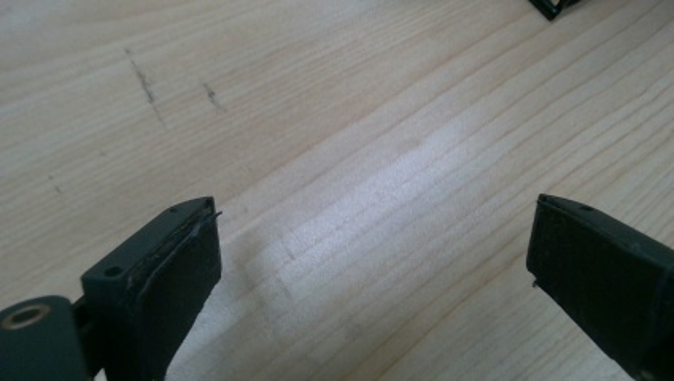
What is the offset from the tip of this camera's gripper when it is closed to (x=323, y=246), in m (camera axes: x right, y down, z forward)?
(-0.014, 0.012, 0.004)

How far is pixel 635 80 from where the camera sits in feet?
0.465

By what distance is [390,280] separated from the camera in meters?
0.115

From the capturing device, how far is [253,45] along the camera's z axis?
0.143 meters

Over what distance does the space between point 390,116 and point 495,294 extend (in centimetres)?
7.4

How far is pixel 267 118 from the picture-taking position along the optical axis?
0.435 ft

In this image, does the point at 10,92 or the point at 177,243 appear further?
the point at 10,92

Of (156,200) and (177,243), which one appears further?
(156,200)

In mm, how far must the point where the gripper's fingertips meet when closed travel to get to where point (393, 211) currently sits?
13

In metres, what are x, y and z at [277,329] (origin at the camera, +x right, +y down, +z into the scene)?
(-0.019, 0.044, 0.109)

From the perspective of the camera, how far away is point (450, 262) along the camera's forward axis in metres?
0.117

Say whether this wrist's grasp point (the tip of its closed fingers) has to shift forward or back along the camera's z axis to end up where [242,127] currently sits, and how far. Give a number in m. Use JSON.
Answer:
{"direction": "forward", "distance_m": 0.018}

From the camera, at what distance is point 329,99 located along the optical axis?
5.35 inches

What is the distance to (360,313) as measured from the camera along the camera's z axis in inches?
4.38

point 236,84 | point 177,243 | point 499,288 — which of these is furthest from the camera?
point 236,84

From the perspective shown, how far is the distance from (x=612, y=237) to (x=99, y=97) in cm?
16.9

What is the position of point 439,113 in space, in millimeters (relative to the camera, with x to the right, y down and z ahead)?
(40, -30, 135)

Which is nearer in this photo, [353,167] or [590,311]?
[590,311]

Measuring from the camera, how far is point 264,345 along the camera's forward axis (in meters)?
0.108

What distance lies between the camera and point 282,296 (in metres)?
0.112

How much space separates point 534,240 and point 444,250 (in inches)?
1.24

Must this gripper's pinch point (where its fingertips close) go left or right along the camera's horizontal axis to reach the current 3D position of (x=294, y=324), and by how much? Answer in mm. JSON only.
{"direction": "left", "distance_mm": 23}

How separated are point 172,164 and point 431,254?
98 millimetres

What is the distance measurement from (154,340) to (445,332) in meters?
0.085

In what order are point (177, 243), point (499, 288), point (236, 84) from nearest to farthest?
point (177, 243) < point (499, 288) < point (236, 84)

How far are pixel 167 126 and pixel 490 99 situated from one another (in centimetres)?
12.7

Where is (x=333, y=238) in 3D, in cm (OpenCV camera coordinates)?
(-0.2, 1.7, 11.9)
